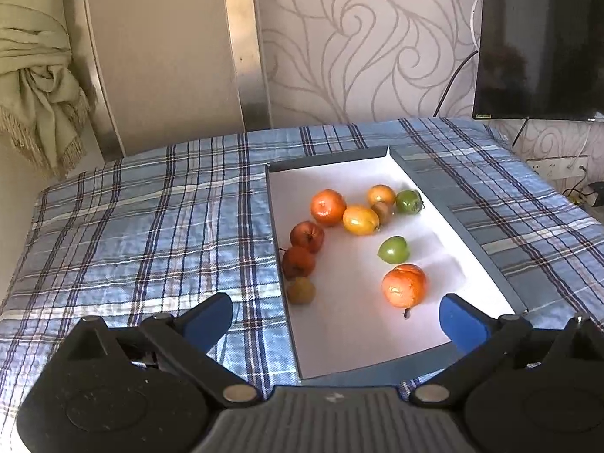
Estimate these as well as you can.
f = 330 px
Taking x to grow rightward, would the offset dx = x_object - x_centre for the blue plaid cloth at (154,231) be negative or positive?
Answer:
negative
Of the left or right border of the picture, which does the blue plaid cloth at (154,231) sit nearer to?
Answer:
left
